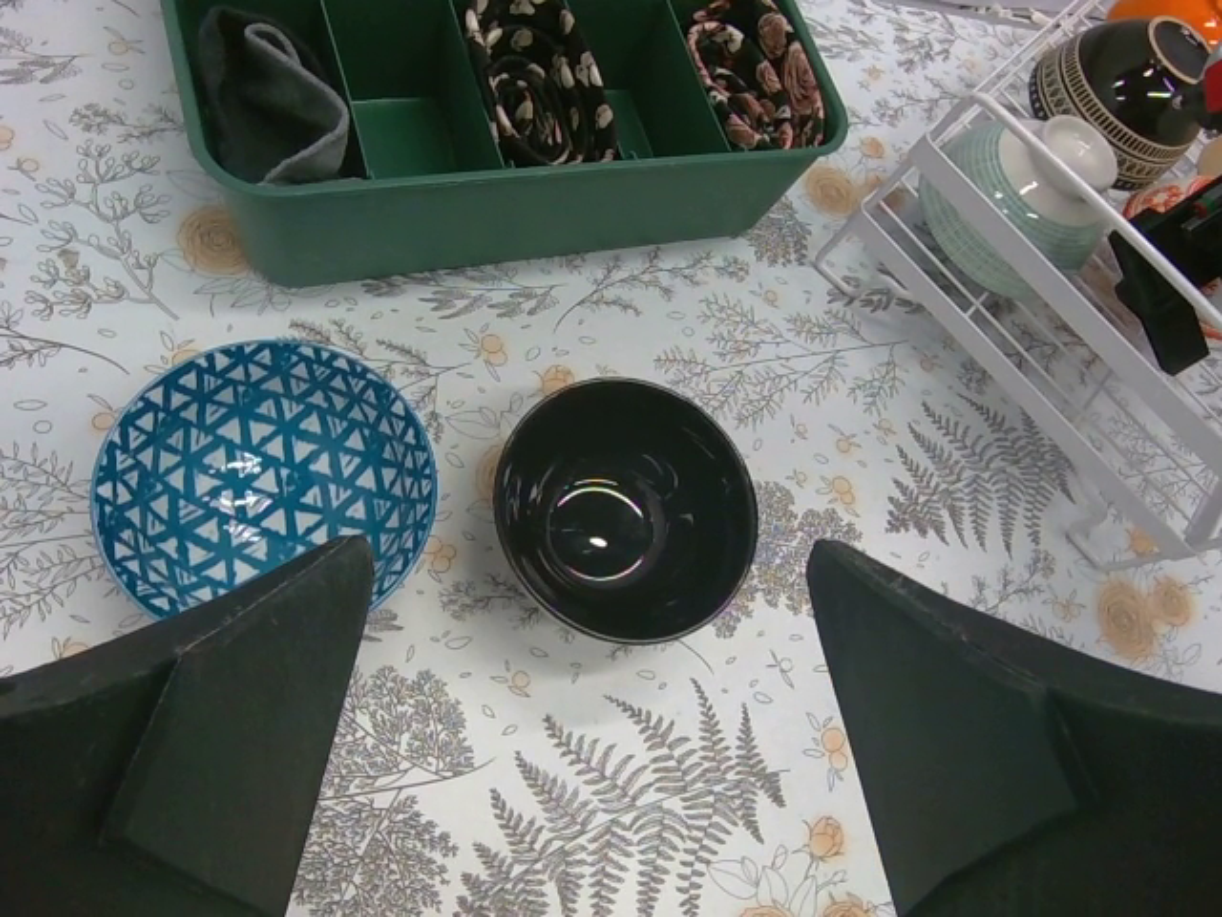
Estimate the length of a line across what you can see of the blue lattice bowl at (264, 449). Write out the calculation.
Real size ≈ 11.6 cm
Edge pixels: (95, 484), (434, 469)
Apparent size = √((434 - 95)² + (484 - 469)²) = 339 px
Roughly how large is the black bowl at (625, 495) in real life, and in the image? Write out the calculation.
Real size ≈ 11.0 cm
Edge pixels: (626, 381), (626, 642)
Apparent size = 642 - 381 = 261 px
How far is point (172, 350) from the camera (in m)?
0.33
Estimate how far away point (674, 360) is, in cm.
40.4
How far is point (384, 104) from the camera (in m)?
0.40
